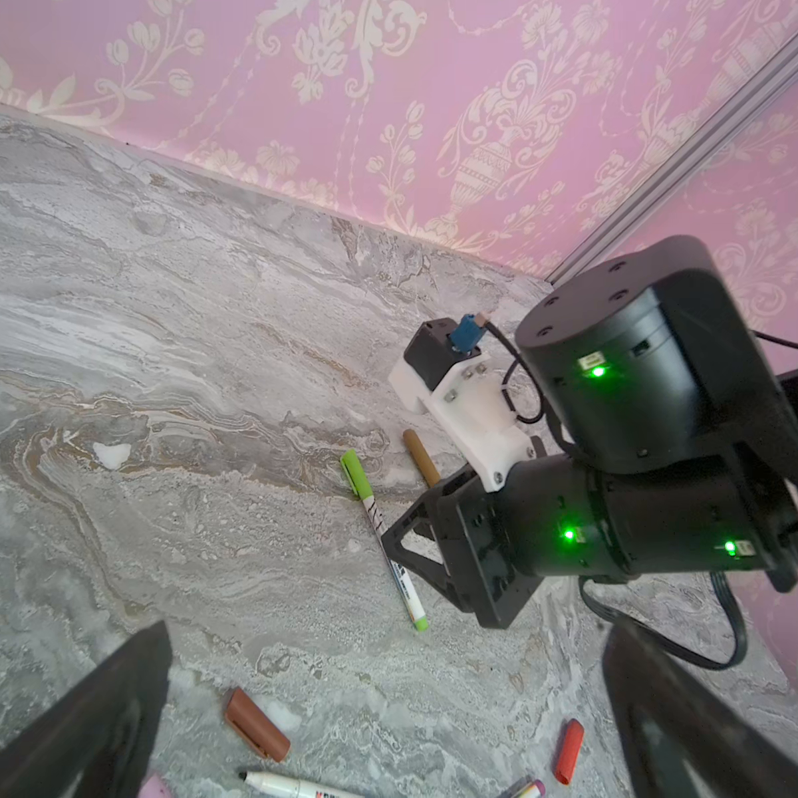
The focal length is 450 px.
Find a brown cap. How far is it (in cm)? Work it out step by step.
Pixel: (257, 723)
Opposite edges: (225, 696), (285, 760)
Size in pixels = sqrt((285 - 225)^2 + (760 - 696)^2) = 88 px
Physical size: about 4.6 cm
Depth = focal length * physical size / size in pixels = 450 * 4.6 / 88 = 23.5 cm
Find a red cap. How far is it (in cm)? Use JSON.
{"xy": [567, 752], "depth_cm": 33.7}
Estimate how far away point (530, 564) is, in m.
0.224
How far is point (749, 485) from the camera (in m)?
0.160
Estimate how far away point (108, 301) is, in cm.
34.6
